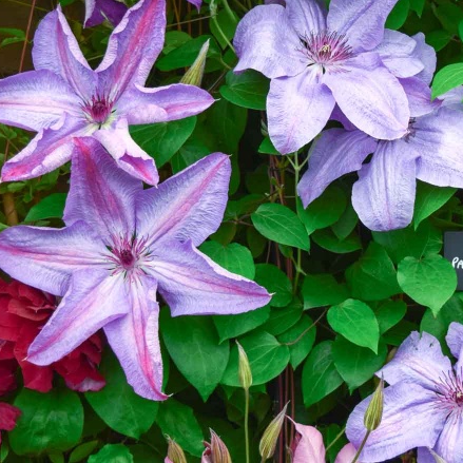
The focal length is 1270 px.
grip width for the clematis petal at (199, 282): 3.9 centimetres
the clematis petal at (199, 282) end-to-end length: 8.2 centimetres
width across the pale purple clematis flower at (127, 261): 18.2 centimetres
range to the green leaf at (121, 402): 86.7 centimetres
